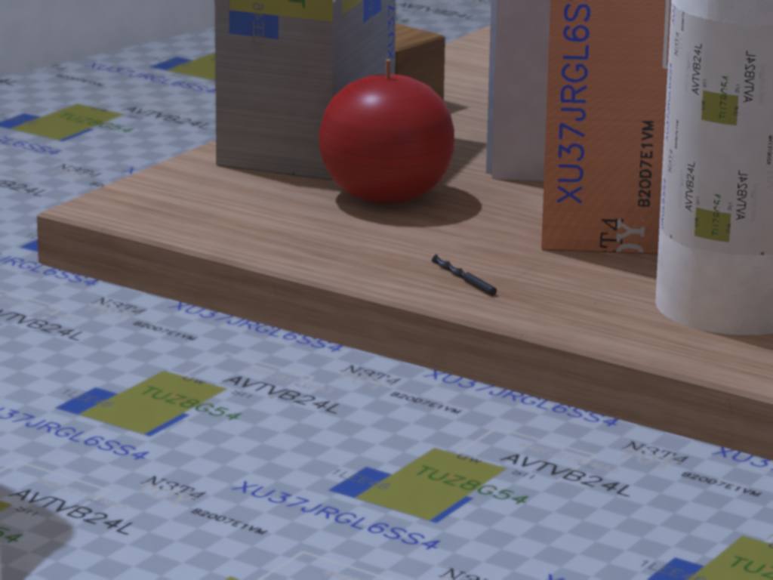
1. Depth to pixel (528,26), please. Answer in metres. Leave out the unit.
1.4
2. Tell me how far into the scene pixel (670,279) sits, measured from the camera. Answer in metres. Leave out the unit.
1.3
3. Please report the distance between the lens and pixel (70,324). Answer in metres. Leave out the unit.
3.3
